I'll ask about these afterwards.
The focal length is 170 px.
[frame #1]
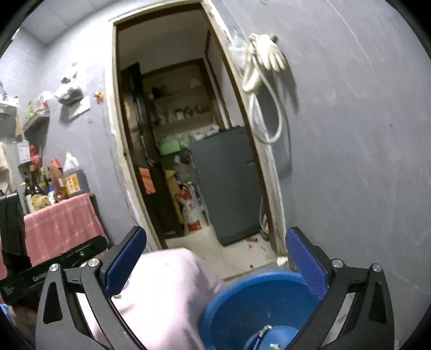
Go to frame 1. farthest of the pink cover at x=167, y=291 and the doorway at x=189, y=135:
The doorway.
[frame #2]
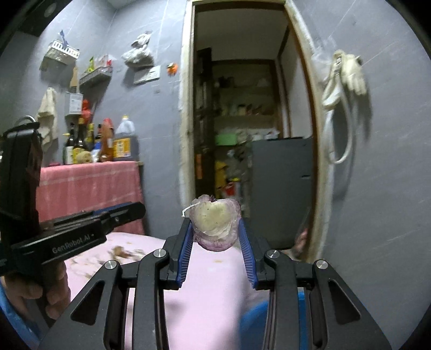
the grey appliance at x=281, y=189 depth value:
109.9 cm.
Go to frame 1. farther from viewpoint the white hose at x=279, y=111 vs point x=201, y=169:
Point x=201, y=169.
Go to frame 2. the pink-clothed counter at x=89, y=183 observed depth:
44.8 cm.
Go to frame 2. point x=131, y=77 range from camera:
77.2 cm.
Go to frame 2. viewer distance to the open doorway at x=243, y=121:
197.1 cm.
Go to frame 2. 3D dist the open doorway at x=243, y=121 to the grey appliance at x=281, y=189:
118.4 cm.
